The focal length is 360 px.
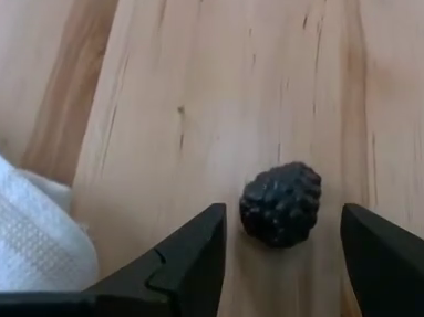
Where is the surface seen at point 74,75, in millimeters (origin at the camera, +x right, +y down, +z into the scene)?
(-49, -30, 136)

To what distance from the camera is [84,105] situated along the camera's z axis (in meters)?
0.132

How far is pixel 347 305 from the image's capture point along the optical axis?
4.25 inches

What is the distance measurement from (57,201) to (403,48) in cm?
14.0

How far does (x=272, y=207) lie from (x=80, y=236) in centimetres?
5.4

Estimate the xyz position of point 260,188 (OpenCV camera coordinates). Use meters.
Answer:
(0.015, 0.009, 0.106)

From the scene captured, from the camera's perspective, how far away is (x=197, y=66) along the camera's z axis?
0.137 m

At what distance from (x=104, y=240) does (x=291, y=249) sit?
0.059 m

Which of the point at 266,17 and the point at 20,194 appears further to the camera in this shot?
the point at 266,17

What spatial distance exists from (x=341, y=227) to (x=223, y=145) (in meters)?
0.048

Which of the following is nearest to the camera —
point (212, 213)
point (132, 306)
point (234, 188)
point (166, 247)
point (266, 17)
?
point (132, 306)

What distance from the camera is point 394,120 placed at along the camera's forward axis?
12.8 cm

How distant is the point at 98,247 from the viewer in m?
0.116

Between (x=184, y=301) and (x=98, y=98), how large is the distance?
0.090 metres

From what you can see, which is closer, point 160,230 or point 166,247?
point 166,247

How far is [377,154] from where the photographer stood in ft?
0.407

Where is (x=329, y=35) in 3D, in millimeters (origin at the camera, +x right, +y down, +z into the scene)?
(48, -51, 141)

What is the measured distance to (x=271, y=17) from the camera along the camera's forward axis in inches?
5.66

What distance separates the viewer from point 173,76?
0.444ft

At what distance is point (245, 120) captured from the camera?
129 millimetres

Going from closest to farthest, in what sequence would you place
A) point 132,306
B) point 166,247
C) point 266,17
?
1. point 132,306
2. point 166,247
3. point 266,17
